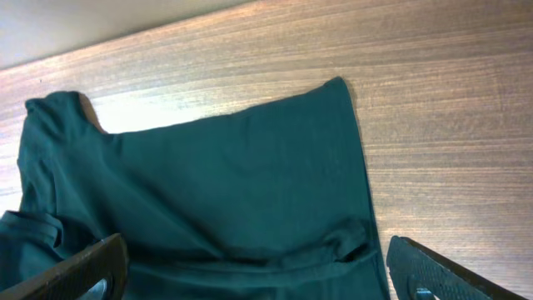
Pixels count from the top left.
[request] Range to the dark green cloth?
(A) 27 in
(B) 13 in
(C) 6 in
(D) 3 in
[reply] B
